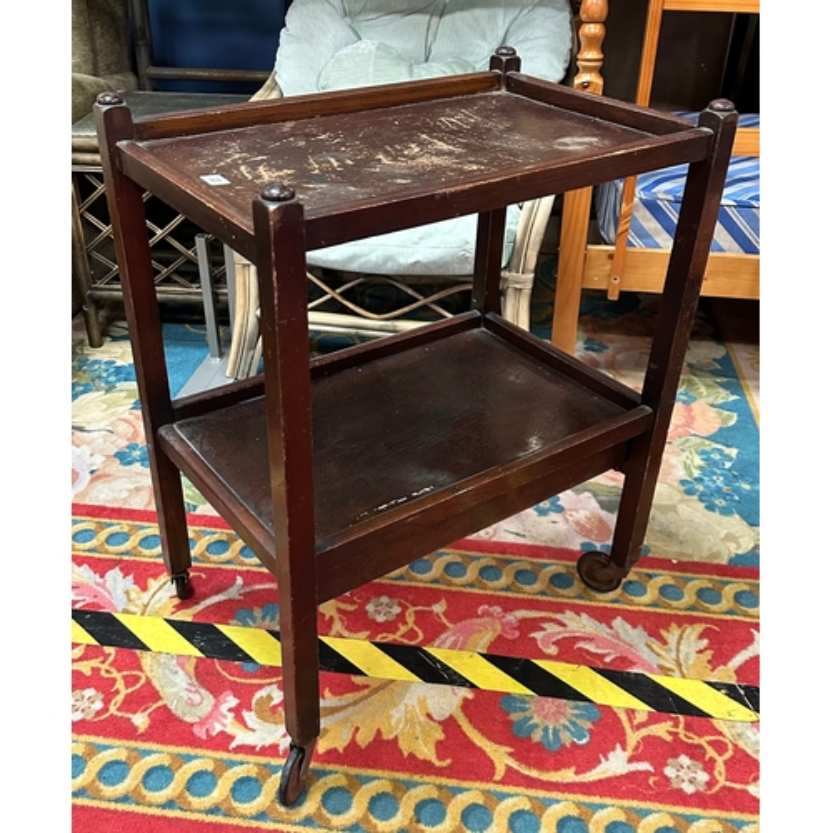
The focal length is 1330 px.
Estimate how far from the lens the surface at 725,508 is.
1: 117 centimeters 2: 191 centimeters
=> 2: 191 centimeters
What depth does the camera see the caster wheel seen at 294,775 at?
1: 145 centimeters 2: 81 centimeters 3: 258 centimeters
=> 1: 145 centimeters
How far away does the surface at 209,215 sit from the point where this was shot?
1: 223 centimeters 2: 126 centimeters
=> 2: 126 centimeters
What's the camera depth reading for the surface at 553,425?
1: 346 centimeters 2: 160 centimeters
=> 2: 160 centimeters
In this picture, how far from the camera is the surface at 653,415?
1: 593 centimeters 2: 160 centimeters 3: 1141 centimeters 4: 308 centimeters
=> 2: 160 centimeters
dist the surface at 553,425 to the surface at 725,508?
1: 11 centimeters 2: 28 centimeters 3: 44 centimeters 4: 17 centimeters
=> 3: 44 centimeters
